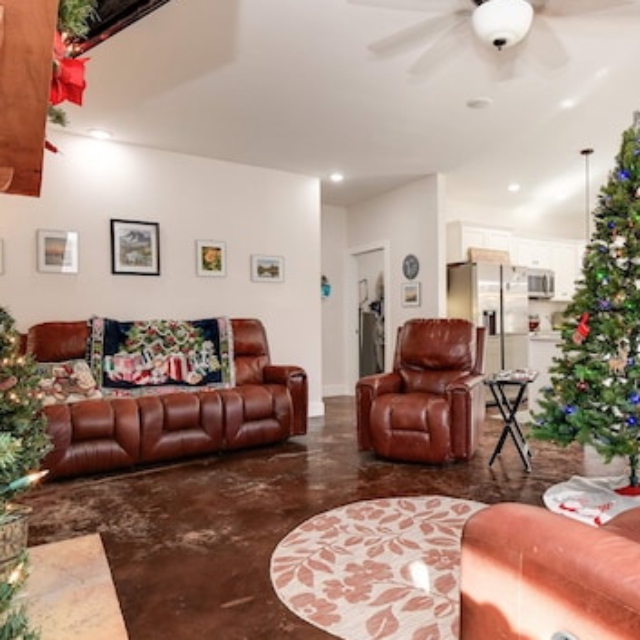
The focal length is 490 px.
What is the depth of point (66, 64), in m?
1.08
